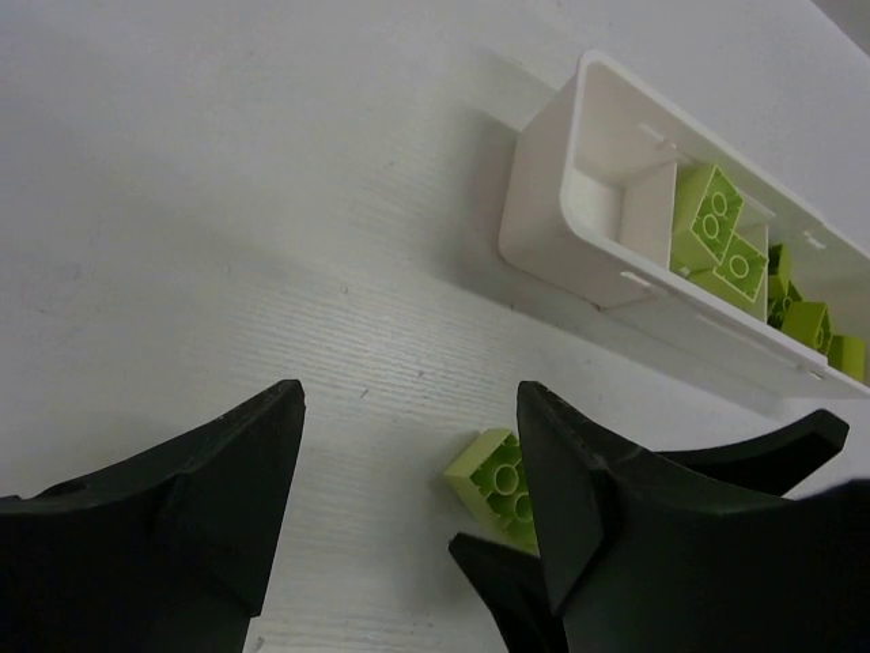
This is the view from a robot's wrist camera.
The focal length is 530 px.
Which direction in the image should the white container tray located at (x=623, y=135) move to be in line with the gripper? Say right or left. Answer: Left
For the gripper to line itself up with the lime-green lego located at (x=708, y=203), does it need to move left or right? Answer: Right
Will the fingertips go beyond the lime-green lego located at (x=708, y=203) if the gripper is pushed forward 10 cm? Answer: No
